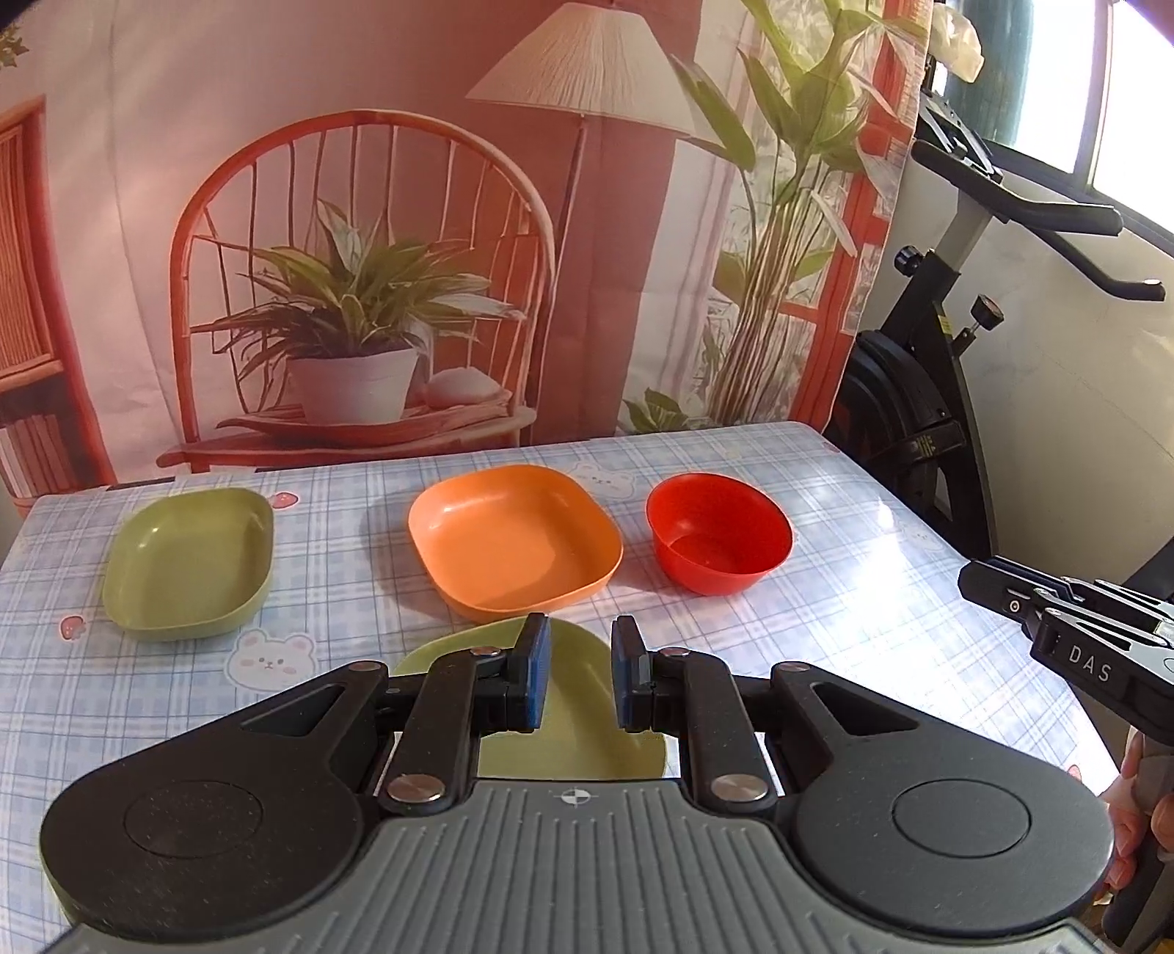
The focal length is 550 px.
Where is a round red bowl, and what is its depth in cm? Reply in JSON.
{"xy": [717, 541], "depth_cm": 45.9}
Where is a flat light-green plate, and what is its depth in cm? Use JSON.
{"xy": [580, 723], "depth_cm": 32.1}
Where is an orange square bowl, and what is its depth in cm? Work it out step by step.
Position in the image: (514, 540)
Edges: (421, 564), (612, 518)
Apparent span = √((612 - 421)² + (564 - 518)²) = 196 px
Real span ≈ 15.1 cm
Distance = focal length · real span / apparent span = 550 · 15.1 / 196 = 42.4 cm
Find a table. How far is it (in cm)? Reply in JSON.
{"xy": [844, 588], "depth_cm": 44.6}
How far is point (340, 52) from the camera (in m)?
0.33
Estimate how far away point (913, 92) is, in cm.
50.7
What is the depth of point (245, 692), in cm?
29.6
